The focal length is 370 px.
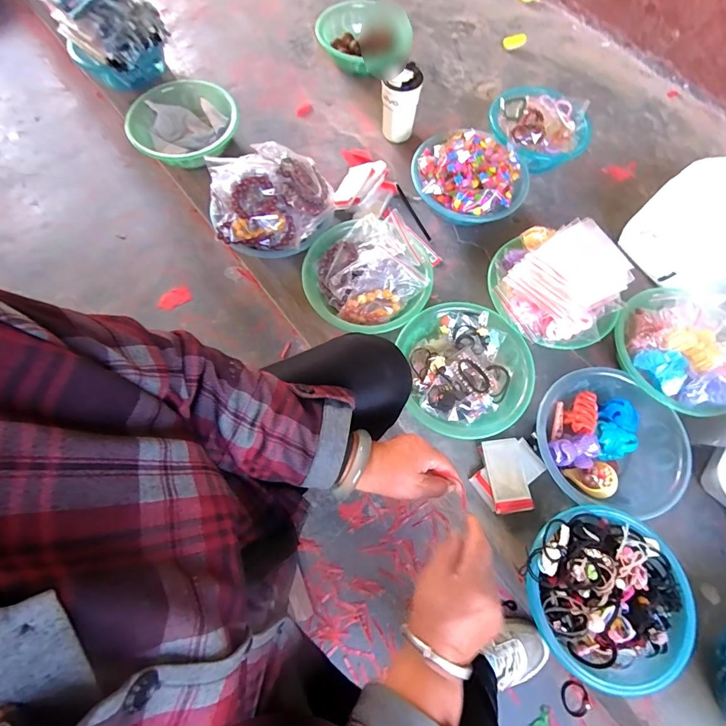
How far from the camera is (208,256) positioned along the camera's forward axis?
1006 millimetres

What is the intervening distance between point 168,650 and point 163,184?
1.224 m

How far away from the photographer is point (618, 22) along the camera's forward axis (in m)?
1.010

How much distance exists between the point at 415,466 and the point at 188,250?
2.963 feet

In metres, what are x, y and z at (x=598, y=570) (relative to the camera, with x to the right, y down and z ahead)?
(0.330, 0.290, 0.522)

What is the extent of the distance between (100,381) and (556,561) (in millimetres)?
587

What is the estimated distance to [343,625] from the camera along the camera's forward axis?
2.361 feet

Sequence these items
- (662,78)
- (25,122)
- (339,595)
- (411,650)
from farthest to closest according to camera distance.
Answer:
(25,122), (662,78), (339,595), (411,650)

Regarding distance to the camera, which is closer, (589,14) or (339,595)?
(339,595)

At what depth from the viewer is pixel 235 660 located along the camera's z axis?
0.766 ft

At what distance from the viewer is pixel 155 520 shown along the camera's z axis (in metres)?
0.240

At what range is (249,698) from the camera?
0.293 meters

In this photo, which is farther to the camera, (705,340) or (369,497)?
(369,497)

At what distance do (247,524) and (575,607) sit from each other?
460 mm

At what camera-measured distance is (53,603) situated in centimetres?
16.1

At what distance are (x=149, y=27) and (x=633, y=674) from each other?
60.81 inches

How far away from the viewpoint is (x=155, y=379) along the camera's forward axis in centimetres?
28.5

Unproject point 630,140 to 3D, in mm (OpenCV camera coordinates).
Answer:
(651, -541, 907)

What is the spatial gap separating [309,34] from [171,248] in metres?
0.668

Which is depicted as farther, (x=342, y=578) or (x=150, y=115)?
(x=150, y=115)

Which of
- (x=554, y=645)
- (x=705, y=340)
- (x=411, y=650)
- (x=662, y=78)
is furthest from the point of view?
(x=662, y=78)

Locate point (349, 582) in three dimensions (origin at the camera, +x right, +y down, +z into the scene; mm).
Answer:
(-26, 438, 748)

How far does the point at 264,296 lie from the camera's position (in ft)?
3.201
